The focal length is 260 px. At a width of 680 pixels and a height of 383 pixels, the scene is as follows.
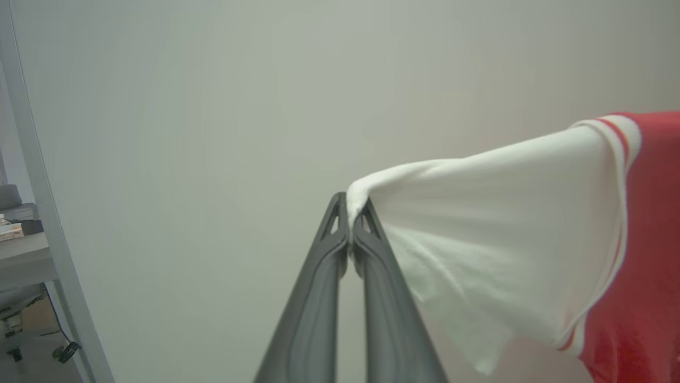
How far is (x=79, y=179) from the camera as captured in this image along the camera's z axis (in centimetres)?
36.9

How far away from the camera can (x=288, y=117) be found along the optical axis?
0.355 m

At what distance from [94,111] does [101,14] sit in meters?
0.133

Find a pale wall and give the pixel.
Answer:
(213,107)

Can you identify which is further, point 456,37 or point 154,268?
point 154,268

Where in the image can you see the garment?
(532, 244)

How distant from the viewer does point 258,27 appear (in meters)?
0.344

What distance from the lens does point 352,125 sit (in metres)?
0.357

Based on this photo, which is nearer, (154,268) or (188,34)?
(188,34)

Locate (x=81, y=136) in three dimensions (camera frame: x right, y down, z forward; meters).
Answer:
(-0.369, -0.067, 0.356)

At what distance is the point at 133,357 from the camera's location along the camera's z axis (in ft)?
1.393

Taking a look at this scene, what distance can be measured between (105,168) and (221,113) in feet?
0.624

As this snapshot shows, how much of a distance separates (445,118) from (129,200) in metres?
0.466

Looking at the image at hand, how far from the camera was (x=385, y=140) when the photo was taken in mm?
358

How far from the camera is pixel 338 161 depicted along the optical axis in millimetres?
362

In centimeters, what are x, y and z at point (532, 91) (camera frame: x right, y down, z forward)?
(26.3, -12.5, 34.3)

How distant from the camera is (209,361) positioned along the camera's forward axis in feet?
1.311

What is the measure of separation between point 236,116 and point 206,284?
9.82 inches
